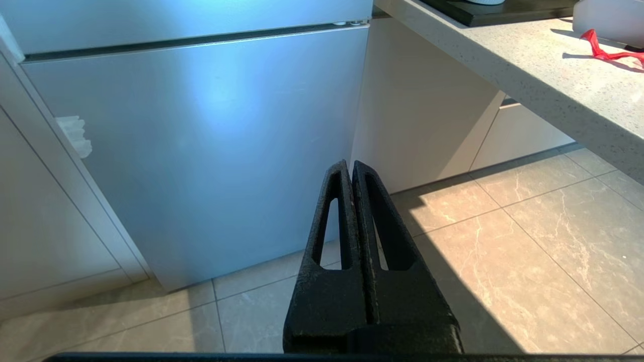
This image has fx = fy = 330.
| nearest pick (the spot at pixel (570, 94), the spot at pixel (159, 82)) | the spot at pixel (570, 94) |
| distance camera to the spot at pixel (88, 190) | 78.7 cm |
| depth of the spot at pixel (622, 49) | 51.0 cm |
| the spot at pixel (614, 232) farther than the spot at pixel (615, 328) by | 27.0 cm |
| the spot at pixel (146, 270) distance from lens | 105.6 cm |
| estimated 3D distance, the spot at pixel (615, 328) to the spot at pixel (88, 190) | 158.2 cm |
| the spot at pixel (159, 82) ↔ the spot at pixel (146, 270) distance | 71.3 cm |
| direct distance the spot at pixel (570, 94)–the spot at pixel (614, 232) | 130.9 cm |
